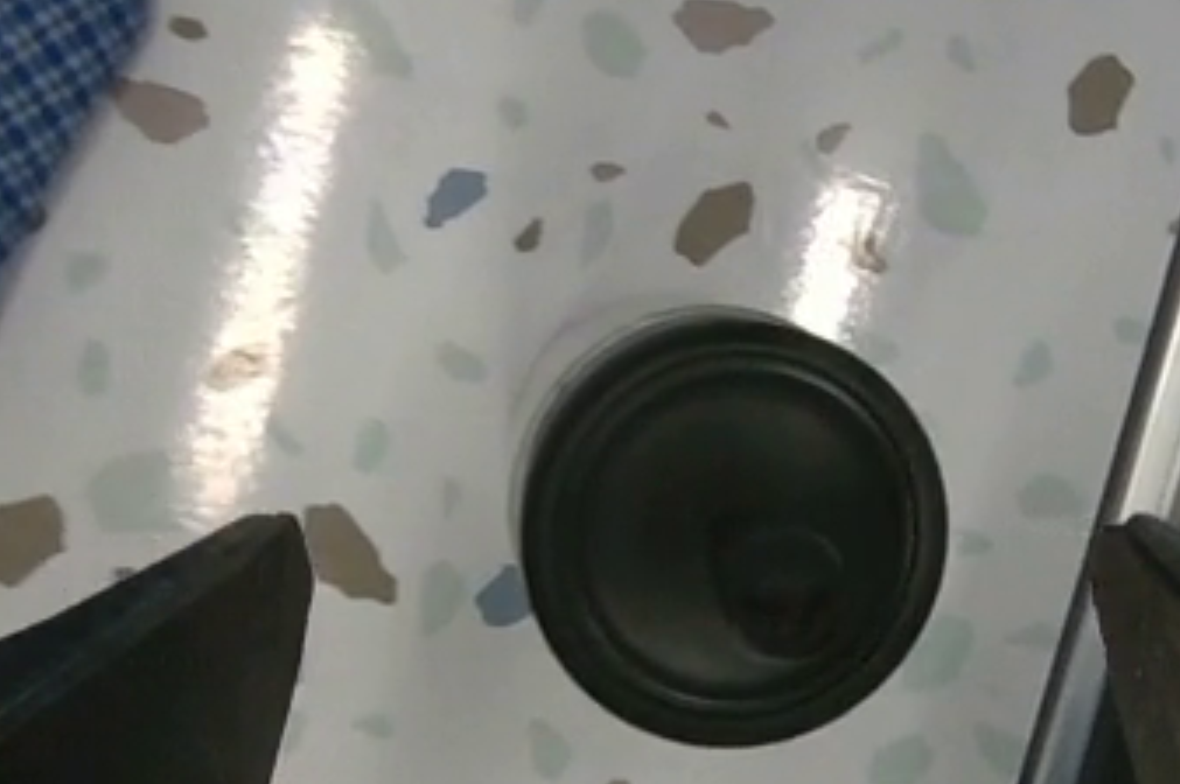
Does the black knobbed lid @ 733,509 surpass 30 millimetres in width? Yep
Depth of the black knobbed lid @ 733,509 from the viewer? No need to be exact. 19 centimetres
